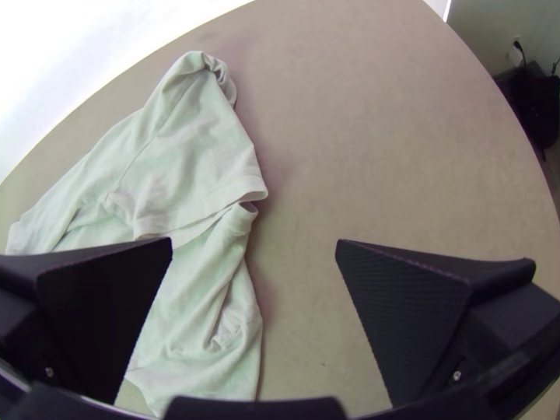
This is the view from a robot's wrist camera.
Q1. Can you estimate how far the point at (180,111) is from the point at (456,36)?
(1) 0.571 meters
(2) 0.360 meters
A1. 2

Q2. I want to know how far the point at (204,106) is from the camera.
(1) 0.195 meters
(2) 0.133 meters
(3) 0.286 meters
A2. 3

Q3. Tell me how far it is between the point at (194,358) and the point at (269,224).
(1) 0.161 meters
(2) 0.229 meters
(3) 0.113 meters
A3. 1

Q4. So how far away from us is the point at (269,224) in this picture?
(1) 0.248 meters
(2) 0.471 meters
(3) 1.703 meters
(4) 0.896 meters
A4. 1

